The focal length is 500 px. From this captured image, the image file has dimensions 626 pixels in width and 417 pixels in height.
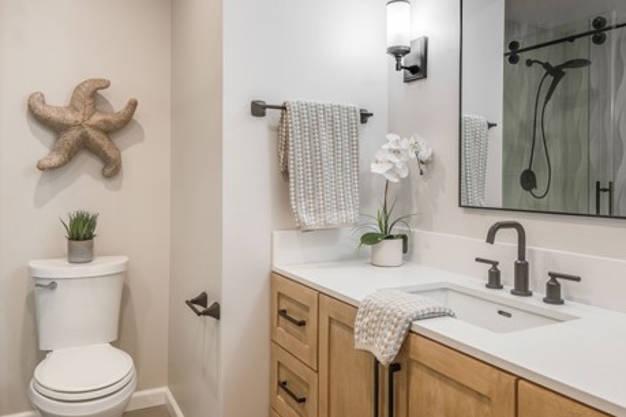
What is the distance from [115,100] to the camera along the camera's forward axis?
99.7 inches

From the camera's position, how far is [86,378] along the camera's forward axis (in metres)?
1.96

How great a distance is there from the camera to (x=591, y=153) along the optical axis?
1.44 m

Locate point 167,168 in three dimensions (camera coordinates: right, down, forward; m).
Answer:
(-0.77, -0.21, 2.65)

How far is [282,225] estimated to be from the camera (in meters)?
2.01

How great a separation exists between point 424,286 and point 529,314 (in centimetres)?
34

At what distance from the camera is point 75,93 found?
7.88 feet

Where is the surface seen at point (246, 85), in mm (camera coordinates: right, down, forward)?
(-256, -473, 1906)

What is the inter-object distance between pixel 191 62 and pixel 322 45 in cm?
62

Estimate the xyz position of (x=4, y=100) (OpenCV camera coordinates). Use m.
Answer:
(-1.44, -0.51, 2.34)

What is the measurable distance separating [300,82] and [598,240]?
3.96ft

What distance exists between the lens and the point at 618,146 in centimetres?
137

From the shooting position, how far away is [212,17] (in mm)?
1967

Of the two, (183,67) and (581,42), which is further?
(183,67)

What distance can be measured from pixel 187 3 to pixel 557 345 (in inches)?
82.2

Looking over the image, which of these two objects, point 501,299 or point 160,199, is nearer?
point 501,299

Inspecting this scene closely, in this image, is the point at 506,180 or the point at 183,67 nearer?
the point at 506,180

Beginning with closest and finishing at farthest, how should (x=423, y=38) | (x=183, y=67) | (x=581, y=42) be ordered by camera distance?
1. (x=581, y=42)
2. (x=423, y=38)
3. (x=183, y=67)

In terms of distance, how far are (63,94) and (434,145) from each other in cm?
178

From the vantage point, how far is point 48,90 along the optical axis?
7.91 feet

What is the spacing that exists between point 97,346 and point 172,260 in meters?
0.54

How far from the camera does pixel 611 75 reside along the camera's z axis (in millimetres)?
1381

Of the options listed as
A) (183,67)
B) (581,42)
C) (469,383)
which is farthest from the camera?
(183,67)
